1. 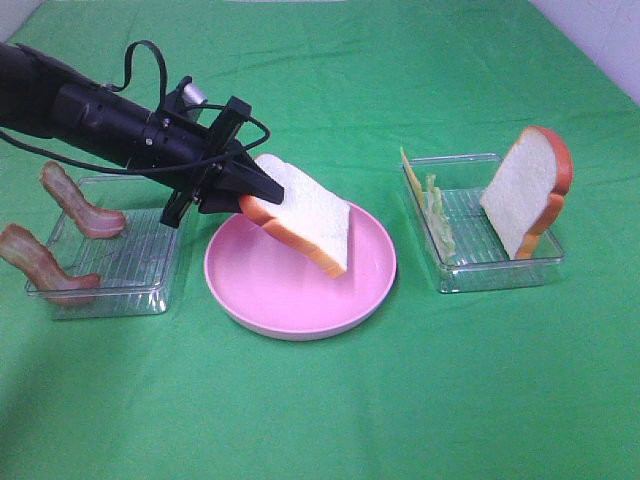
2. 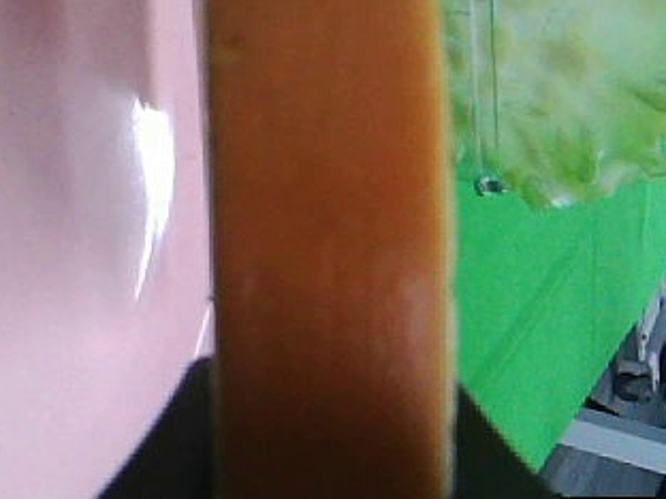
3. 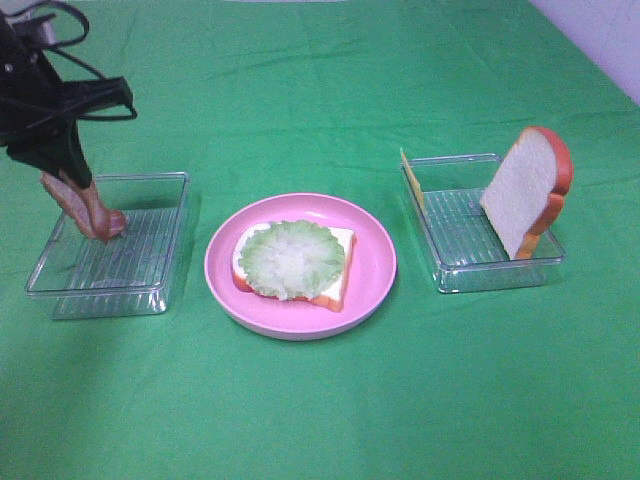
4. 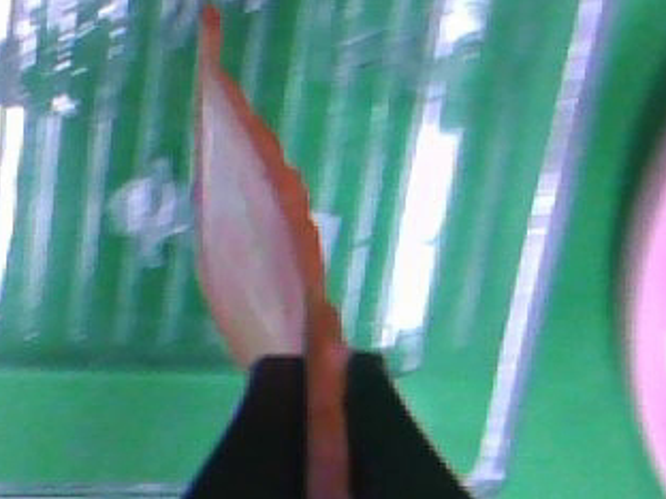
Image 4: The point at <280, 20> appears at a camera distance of 0.24m.
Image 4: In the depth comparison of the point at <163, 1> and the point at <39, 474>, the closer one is the point at <163, 1>.
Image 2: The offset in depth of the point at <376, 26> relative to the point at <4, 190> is -0.13m.
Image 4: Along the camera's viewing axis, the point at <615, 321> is 0.29m out.
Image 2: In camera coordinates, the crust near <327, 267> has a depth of 0.08m.
